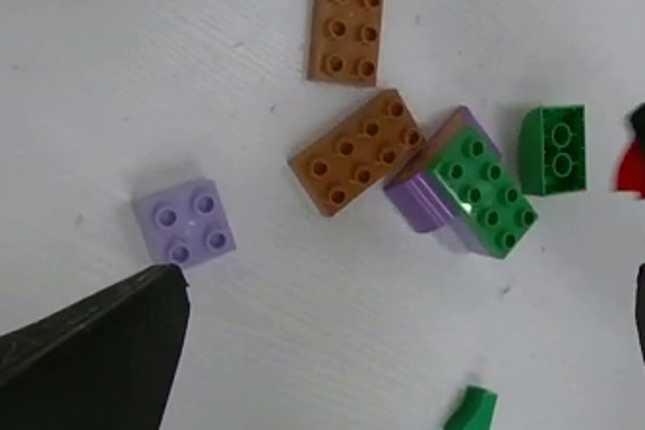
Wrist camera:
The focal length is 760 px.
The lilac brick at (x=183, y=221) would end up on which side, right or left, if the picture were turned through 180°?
Right.

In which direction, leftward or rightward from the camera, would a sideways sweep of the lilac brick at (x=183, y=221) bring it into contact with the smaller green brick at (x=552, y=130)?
Rightward.

